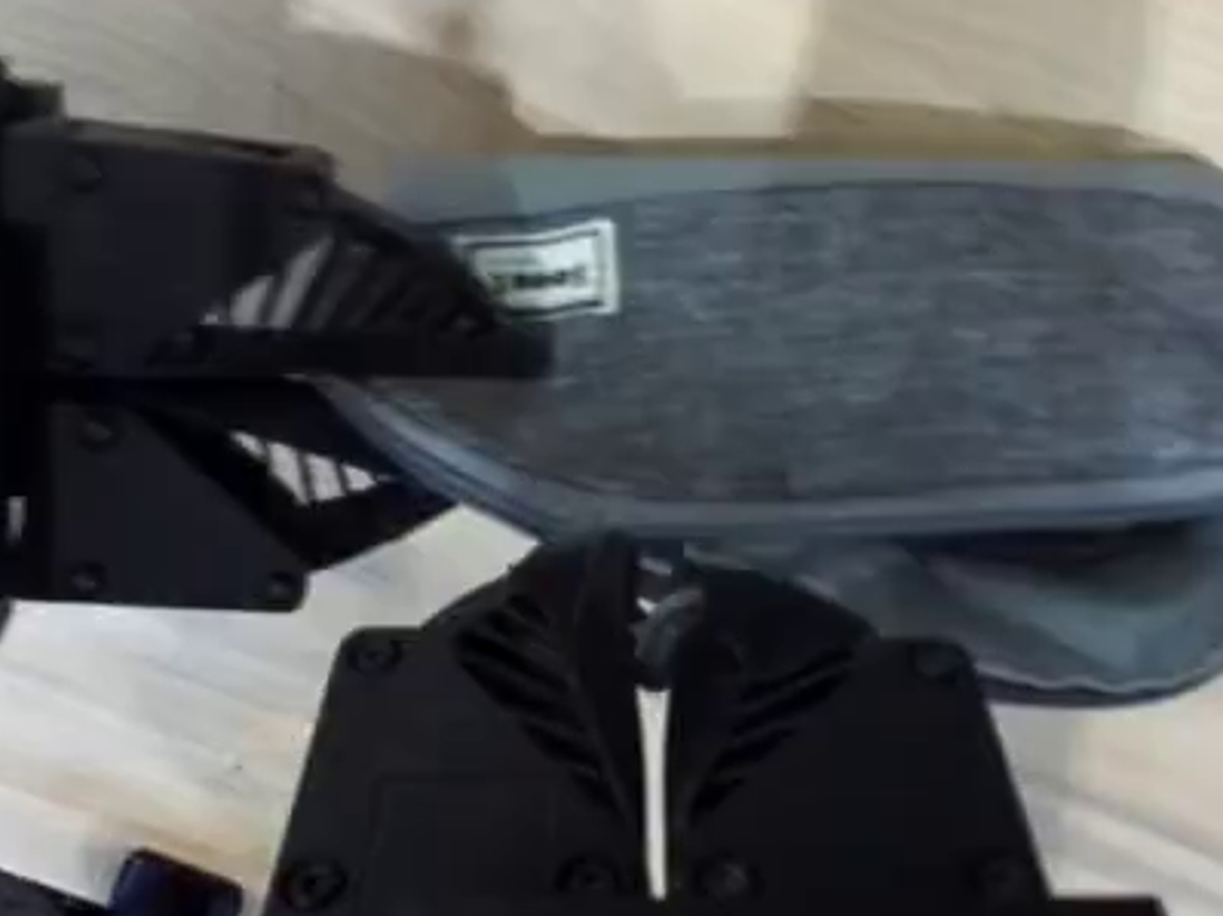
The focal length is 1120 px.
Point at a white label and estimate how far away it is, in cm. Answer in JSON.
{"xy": [550, 274], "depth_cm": 24.1}
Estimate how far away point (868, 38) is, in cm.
26.1
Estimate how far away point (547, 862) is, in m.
0.114
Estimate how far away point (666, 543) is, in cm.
22.6
